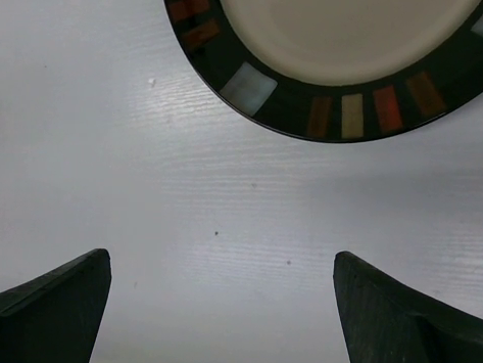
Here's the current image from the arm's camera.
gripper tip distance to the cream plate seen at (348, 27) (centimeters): 16.5
